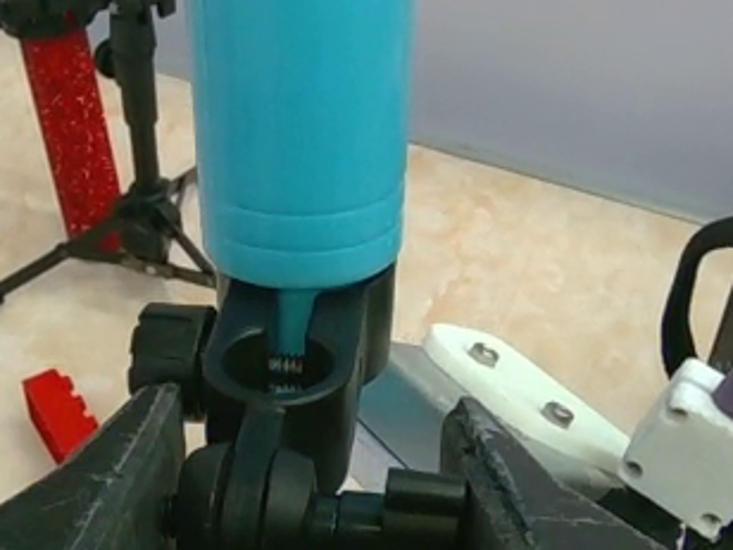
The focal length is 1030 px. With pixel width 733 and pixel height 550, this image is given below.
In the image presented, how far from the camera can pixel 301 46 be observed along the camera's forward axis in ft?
0.456

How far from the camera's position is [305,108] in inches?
5.63

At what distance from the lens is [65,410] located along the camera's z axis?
20.42 inches

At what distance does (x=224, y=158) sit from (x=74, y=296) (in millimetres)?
498

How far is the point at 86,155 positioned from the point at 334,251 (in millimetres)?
480

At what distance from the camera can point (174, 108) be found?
0.773 metres

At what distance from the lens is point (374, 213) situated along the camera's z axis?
15.4 centimetres

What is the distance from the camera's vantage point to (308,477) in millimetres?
126

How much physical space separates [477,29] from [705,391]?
2.055 feet

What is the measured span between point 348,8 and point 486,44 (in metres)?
0.640

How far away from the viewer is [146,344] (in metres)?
0.152

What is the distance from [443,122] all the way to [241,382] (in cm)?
68.1

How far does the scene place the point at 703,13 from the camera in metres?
0.688

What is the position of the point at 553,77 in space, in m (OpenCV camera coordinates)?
(0.133, -0.143, 0.755)

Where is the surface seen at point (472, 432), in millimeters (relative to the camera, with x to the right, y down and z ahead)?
(13, 19, 127)

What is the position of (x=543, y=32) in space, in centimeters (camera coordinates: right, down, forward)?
(12.3, -17.1, 73.6)

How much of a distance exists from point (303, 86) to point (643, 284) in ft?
1.822

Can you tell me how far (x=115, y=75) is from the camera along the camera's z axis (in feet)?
1.766
